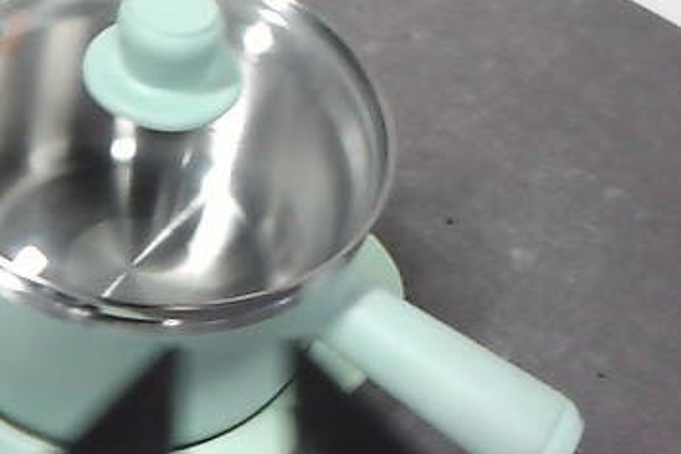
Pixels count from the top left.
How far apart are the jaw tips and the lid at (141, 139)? 0.144 meters
